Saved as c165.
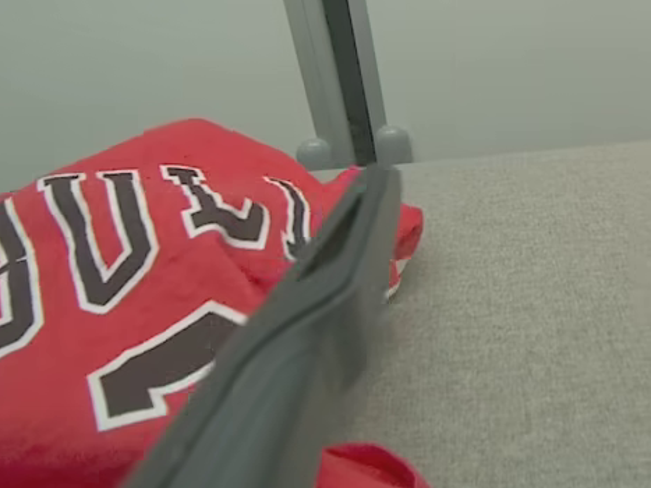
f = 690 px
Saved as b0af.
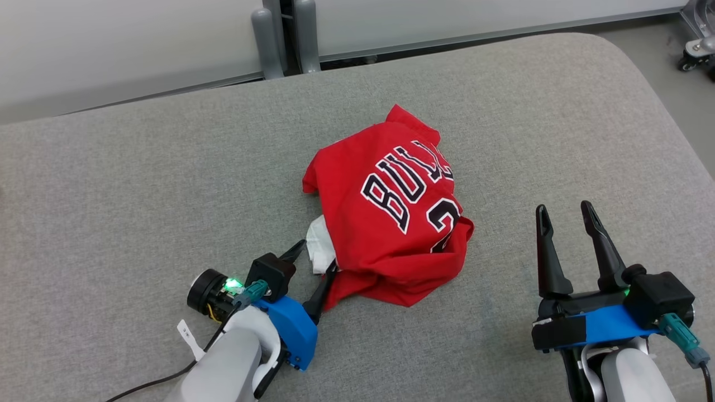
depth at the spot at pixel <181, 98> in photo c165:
0.785 m.
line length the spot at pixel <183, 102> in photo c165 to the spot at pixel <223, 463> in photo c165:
0.746 m.
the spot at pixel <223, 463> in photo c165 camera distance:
0.071 m.
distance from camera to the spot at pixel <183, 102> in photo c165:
0.785 m.
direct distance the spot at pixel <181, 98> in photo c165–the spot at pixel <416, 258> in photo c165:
0.515 m.
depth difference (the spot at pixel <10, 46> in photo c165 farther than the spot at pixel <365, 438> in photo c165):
0.540 m.
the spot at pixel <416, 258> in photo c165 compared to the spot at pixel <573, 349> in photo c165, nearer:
The spot at pixel <573, 349> in photo c165.
